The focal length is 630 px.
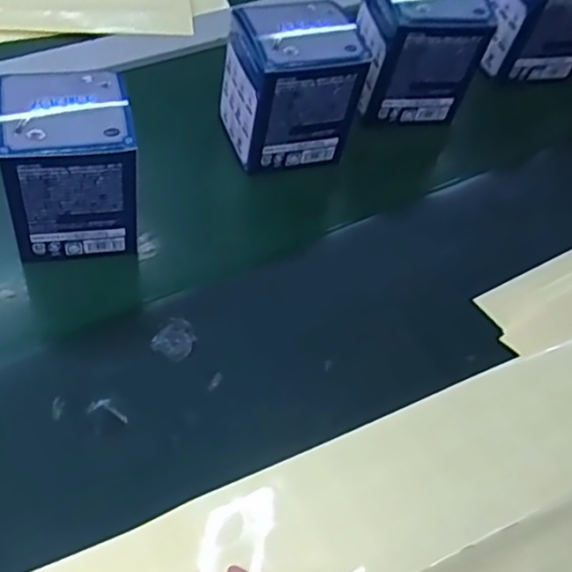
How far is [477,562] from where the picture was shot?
33.5 centimetres

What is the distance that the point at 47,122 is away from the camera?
371 mm

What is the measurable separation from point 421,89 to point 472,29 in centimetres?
7.0

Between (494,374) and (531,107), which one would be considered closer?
(494,374)

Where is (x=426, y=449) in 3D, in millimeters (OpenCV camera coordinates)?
(80, 95, 373)

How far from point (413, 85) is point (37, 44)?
0.334 metres

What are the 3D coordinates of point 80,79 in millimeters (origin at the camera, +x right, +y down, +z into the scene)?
(-130, -130, 401)

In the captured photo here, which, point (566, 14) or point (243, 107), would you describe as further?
point (566, 14)

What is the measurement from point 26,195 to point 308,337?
0.280 meters

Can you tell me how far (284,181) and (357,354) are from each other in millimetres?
157

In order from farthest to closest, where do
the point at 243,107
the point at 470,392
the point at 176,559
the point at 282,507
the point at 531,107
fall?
the point at 531,107, the point at 243,107, the point at 470,392, the point at 282,507, the point at 176,559

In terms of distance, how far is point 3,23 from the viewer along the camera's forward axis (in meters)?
0.565

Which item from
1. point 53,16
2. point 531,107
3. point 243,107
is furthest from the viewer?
point 531,107

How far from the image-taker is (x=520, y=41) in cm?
61.9

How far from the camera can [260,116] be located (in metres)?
0.481

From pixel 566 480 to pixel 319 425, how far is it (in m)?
0.258

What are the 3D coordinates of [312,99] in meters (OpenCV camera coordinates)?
(0.017, -0.133, 0.482)

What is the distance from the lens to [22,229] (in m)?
0.399

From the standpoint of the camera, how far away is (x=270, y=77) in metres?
0.456

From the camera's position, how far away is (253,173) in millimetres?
519

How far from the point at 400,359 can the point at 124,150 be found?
274 millimetres

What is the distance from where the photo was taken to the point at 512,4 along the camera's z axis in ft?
2.024
